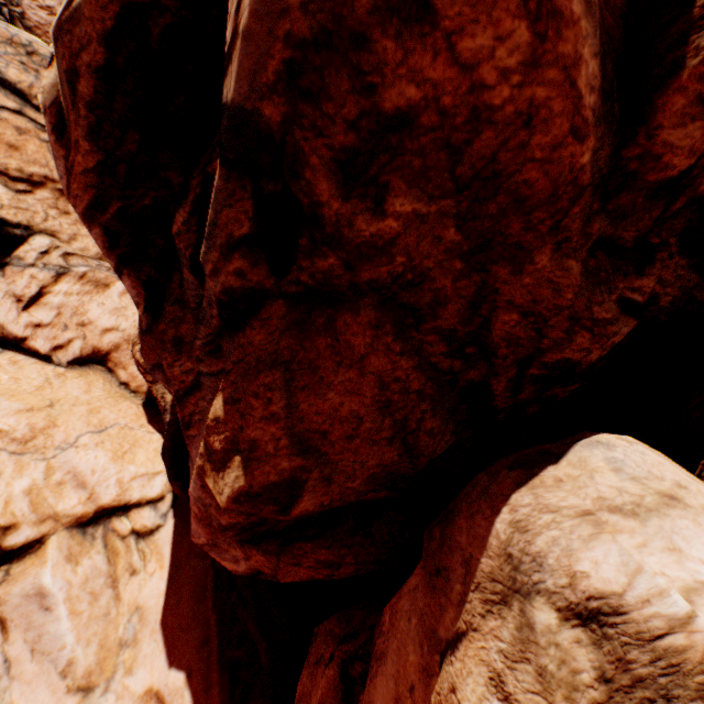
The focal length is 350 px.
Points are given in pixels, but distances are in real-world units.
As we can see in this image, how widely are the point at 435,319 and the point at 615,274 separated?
2.20 metres

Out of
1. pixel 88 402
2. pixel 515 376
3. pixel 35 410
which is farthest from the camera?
pixel 88 402

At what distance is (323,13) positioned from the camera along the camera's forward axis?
2010mm

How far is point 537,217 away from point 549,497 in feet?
7.51

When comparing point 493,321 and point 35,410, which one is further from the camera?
point 35,410

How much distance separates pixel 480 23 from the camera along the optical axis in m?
2.08

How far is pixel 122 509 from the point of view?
9.93 metres

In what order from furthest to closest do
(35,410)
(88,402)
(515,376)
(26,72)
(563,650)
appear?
(26,72)
(88,402)
(35,410)
(515,376)
(563,650)

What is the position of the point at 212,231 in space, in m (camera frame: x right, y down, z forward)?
(-1.22, -1.06, 3.08)

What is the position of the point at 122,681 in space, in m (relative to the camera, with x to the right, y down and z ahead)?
(-4.88, 7.01, 7.49)

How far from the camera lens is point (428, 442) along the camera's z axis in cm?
384

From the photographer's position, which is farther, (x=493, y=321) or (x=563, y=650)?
(x=493, y=321)

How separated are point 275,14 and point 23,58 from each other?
1124 inches

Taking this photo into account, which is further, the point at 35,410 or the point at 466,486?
the point at 35,410

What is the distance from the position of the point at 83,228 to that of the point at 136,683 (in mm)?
18304

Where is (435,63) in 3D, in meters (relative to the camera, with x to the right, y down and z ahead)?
(0.51, -1.78, 2.18)

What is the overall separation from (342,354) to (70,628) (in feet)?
33.1

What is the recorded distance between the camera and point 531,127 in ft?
8.05

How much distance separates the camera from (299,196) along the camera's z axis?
2.74 metres

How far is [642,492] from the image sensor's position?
2094mm

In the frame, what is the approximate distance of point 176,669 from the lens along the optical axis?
7.15m

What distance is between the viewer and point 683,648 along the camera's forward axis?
4.51 feet

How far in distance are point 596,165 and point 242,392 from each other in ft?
12.5
